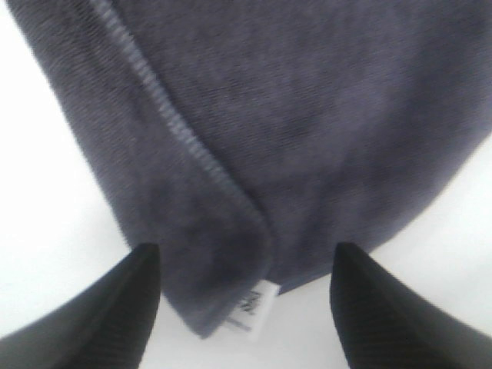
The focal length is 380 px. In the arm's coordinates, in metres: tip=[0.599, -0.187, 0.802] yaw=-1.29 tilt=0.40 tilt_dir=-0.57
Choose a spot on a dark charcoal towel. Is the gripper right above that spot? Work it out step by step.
Dark charcoal towel: at (254, 134)
Going straight down, the gripper lands at: (215, 236)
Error right in the image ≈ 0.016 m
Error up in the image ≈ 0.042 m
Image right, in the arm's axes = (cos(yaw), sin(yaw)) = (cos(-1.29), sin(-1.29)) = (0.277, -0.961)
Image up, in the arm's axes = (-sin(yaw), cos(yaw)) = (0.961, 0.277)
Move = error right × image right + error up × image up = 0.016 × (0.277, -0.961) + 0.042 × (0.961, 0.277) = (0.045, -0.004) m
Target = tip + move = (0.599, -0.187) + (0.045, -0.004) = (0.644, -0.191) m
Distance to move = √(0.045² + (-0.004)²) = 0.045 m
Lined up (within 0.02 m)? 0.045 ≥ 0.02, so no
